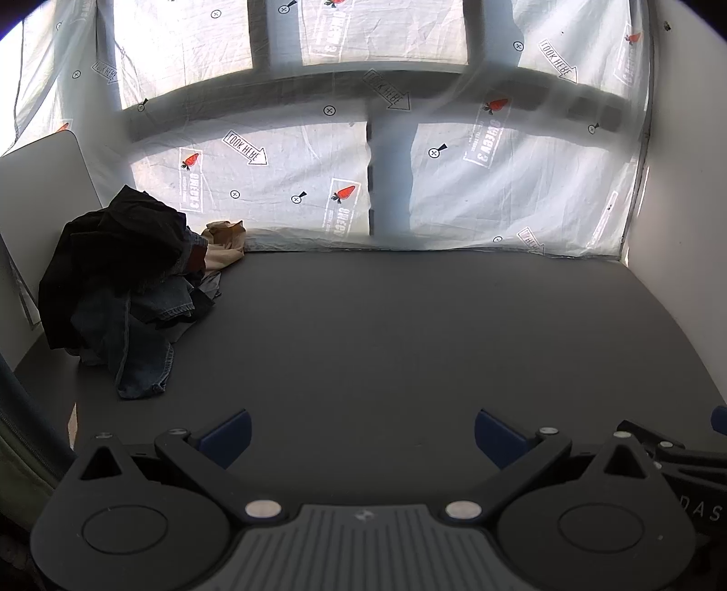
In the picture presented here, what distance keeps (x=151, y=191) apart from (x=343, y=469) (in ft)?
3.319

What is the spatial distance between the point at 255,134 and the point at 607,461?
3.191ft

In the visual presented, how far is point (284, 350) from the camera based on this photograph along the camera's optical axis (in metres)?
0.677

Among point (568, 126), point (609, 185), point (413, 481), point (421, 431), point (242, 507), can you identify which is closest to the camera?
point (242, 507)

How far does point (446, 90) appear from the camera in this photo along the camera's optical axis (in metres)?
0.677

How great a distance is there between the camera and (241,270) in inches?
36.79

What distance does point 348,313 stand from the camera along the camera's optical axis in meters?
0.760

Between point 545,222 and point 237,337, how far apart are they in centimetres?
91.3

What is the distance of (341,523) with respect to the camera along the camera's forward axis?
0.187ft

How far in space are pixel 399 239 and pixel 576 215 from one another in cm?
57.3

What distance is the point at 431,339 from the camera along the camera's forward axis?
2.251 feet

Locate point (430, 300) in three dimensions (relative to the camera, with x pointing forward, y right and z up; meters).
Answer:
(0.784, 0.159, 0.070)

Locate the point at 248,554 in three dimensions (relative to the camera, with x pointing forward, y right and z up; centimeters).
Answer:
(4.7, -2.0, -3.9)

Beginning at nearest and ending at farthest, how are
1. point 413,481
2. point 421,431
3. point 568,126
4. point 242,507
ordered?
1. point 242,507
2. point 413,481
3. point 421,431
4. point 568,126

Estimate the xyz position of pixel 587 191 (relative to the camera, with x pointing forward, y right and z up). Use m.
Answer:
(0.796, 0.679, 0.418)

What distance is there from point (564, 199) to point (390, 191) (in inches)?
20.73

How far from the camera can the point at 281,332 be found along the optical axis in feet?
2.363

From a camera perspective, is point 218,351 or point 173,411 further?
point 218,351

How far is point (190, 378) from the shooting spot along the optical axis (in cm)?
62.1

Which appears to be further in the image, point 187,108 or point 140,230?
point 187,108

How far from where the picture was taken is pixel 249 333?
0.721 m

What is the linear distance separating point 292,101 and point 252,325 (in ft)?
1.913

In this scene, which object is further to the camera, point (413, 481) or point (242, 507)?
point (413, 481)
